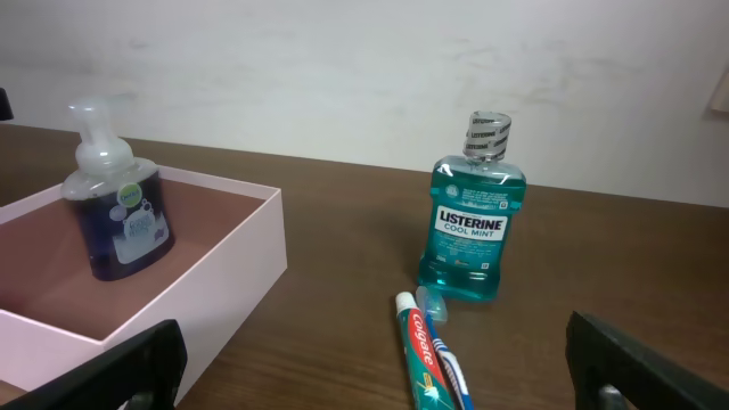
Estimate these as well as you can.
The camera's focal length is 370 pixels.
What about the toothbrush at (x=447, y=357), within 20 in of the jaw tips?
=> yes
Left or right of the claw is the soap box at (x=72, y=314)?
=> left
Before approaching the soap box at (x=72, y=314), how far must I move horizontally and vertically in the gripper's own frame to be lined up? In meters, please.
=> left by 0.255 m; down by 0.151 m
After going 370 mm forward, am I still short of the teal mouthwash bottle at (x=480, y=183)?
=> no
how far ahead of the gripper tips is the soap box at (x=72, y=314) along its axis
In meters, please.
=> 0.178 m
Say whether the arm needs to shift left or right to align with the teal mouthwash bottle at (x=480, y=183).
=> right
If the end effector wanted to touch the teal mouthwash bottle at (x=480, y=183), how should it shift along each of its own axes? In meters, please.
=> right by 0.094 m; down by 0.038 m; forward by 0.206 m
